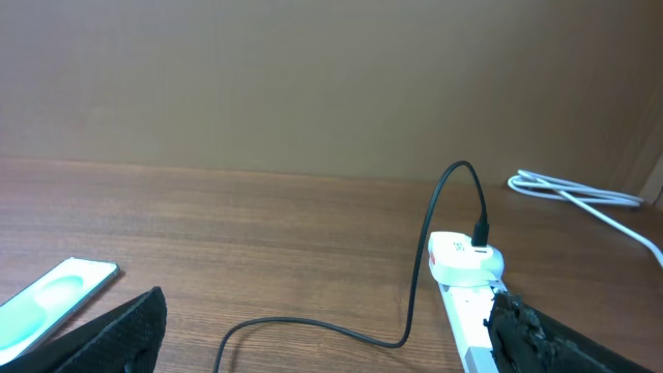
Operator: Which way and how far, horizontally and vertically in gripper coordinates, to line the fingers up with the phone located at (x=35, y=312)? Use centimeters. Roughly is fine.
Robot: left 27 centimeters / down 17 centimeters
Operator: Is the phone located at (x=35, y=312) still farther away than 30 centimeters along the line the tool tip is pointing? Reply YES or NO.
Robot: NO
